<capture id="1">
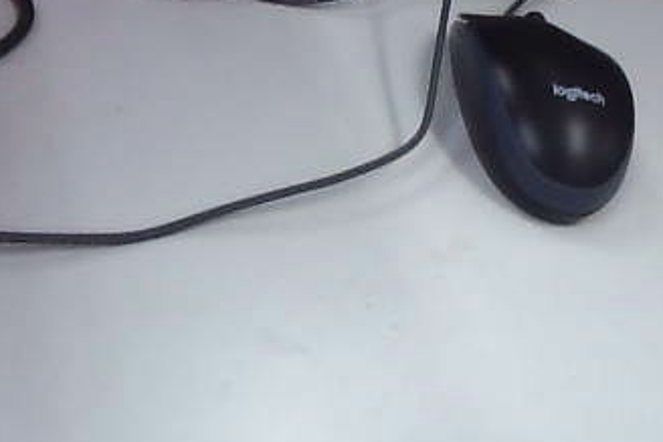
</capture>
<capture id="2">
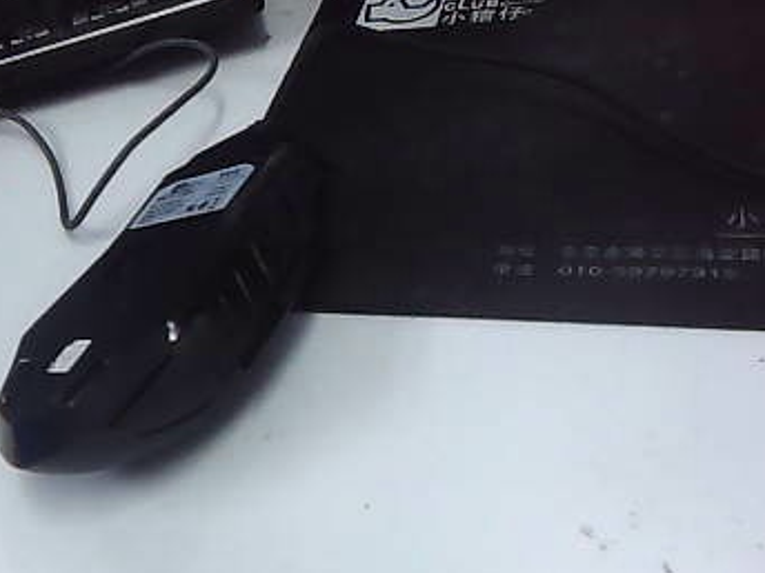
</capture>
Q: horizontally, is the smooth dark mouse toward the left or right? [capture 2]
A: left
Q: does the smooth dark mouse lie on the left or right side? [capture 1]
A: right
